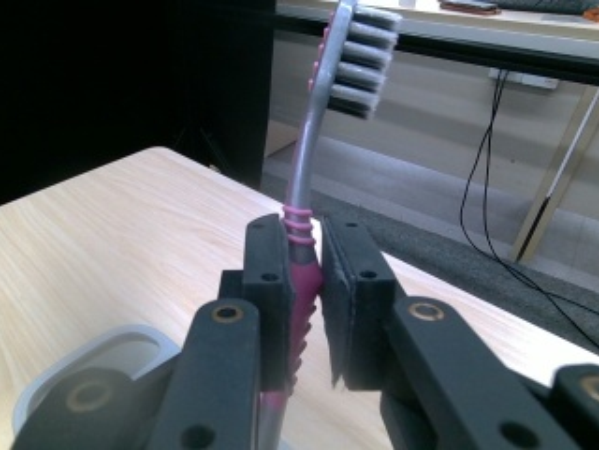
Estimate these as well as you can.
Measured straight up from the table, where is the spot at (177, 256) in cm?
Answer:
0.0 cm
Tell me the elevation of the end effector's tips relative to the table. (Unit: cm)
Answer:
21.7 cm
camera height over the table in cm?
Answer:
28.7 cm
